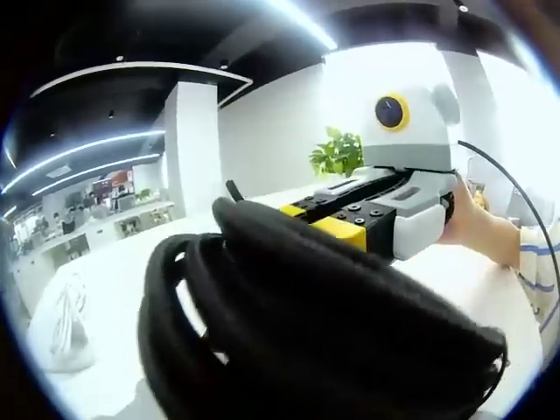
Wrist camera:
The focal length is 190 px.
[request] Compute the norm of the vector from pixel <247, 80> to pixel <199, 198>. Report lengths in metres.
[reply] about 1.993 metres
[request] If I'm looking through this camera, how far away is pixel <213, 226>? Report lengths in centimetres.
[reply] about 58.7 centimetres
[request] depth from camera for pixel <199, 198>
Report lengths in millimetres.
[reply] about 2299 millimetres
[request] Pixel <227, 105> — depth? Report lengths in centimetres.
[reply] about 296.6 centimetres
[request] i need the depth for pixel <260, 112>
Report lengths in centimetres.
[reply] about 259.7 centimetres
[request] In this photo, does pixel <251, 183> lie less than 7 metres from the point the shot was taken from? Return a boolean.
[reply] true
